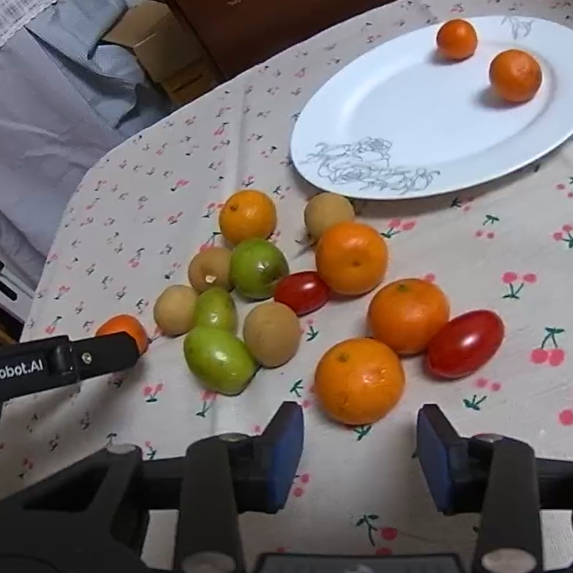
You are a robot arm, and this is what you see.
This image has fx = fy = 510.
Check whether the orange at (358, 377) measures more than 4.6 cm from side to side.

no

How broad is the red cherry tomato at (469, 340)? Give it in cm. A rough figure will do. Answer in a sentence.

The physical width of the red cherry tomato at (469, 340) comes out to 2 cm.

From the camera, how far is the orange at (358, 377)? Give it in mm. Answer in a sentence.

From the lens, the orange at (358, 377) is about 181 mm away.

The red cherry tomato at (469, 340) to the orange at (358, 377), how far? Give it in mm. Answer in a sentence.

Measured in 3D, the distance from the red cherry tomato at (469, 340) to the orange at (358, 377) is 42 mm.

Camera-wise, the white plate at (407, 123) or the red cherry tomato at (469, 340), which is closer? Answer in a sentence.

Between the white plate at (407, 123) and the red cherry tomato at (469, 340), the one more in the foreground is the red cherry tomato.

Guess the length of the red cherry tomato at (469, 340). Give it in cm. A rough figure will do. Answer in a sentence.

The estimated length of the red cherry tomato at (469, 340) is 3 cm.

